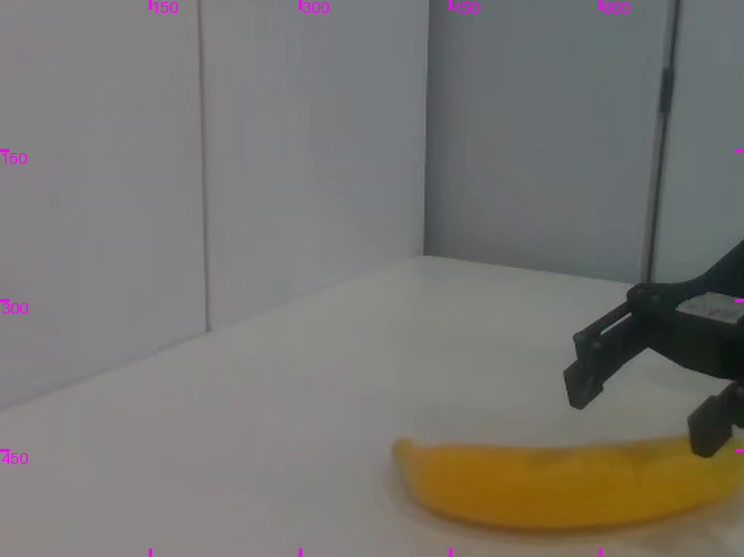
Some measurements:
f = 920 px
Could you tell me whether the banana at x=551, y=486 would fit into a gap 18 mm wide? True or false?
false

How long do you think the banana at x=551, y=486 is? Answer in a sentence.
It comes to about 172 mm.

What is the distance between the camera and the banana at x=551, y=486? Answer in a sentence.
Its depth is about 435 mm.

